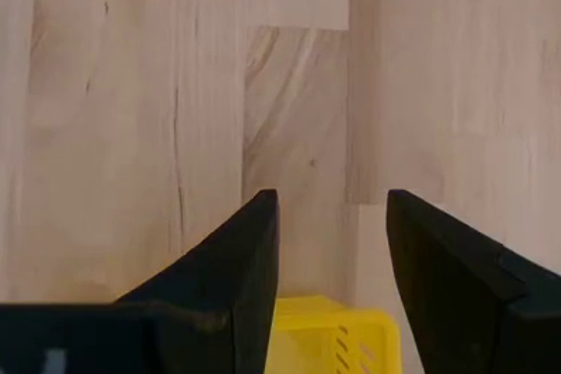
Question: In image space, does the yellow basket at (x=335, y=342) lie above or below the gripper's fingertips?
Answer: The yellow basket at (x=335, y=342) appears below the gripper's fingertips in the image.

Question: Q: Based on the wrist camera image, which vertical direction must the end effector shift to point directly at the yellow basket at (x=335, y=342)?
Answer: To line up on the yellow basket at (x=335, y=342), the camera view shows the gripper should go down.

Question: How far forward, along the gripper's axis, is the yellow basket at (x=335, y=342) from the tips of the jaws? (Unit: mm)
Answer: Measured along the approach axis, the fingertips are short of the yellow basket at (x=335, y=342) by 54 millimetres.

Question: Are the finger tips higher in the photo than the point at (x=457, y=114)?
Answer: No.

